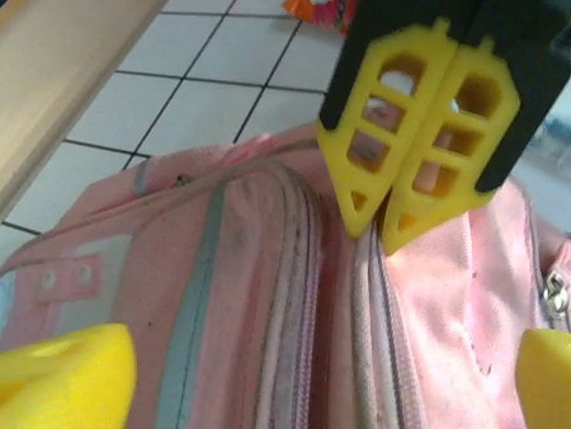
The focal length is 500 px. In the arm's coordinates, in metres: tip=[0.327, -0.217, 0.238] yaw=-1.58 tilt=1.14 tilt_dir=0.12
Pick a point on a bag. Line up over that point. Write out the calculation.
Bag: pixel (298, 349)
Going straight down, the gripper lands at: (363, 400)
Error right in the picture ≈ -0.017 m
Error up in the picture ≈ 0.015 m
Picture right, in the arm's axes = (cos(yaw), sin(yaw)) = (cos(-1.58), sin(-1.58)) = (-0.009, -1.000)
Picture up, in the arm's axes = (-sin(yaw), cos(yaw)) = (1.000, -0.009)
Move = error right · picture right + error up · picture up = -0.017 · (-0.009, -1.000) + 0.015 · (1.000, -0.009) = (0.015, 0.017) m
Target = tip + move = (0.327, -0.217) + (0.015, 0.017) = (0.342, -0.200) m
Length of the move = √(0.015² + 0.017²) = 0.023 m
Already lined up (within 0.02 m)? 0.023 ≥ 0.02, so no
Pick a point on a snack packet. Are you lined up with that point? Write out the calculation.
Snack packet: pixel (326, 4)
Going straight down, the gripper lands at: (363, 400)
Error right in the picture ≈ -0.046 m
Error up in the picture ≈ 0.397 m
Picture right, in the arm's axes = (cos(yaw), sin(yaw)) = (cos(-1.58), sin(-1.58)) = (-0.009, -1.000)
Picture up, in the arm's axes = (-sin(yaw), cos(yaw)) = (1.000, -0.009)
Move = error right · picture right + error up · picture up = -0.046 · (-0.009, -1.000) + 0.397 · (1.000, -0.009) = (0.397, 0.042) m
Target = tip + move = (0.327, -0.217) + (0.397, 0.042) = (0.724, -0.175) m
Length of the move = √(0.397² + 0.042²) = 0.399 m
Lined up (within 0.02 m)? 0.399 ≥ 0.02, so no
